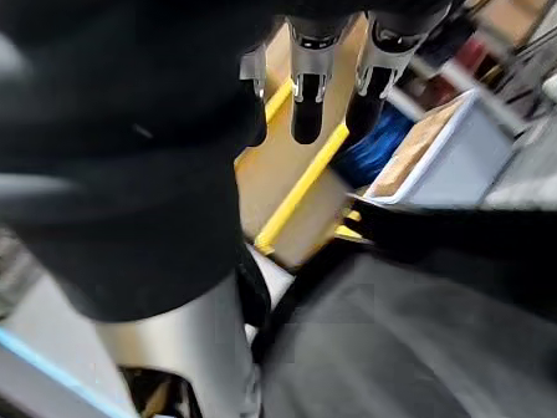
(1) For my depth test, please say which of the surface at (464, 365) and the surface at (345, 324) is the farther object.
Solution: the surface at (345, 324)
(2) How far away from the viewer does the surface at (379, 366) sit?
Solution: 121 mm
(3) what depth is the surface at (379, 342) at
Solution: 128 mm
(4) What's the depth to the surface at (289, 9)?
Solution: 63 mm
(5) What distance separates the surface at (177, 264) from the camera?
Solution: 69 mm
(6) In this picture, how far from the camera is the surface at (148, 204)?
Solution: 60 mm
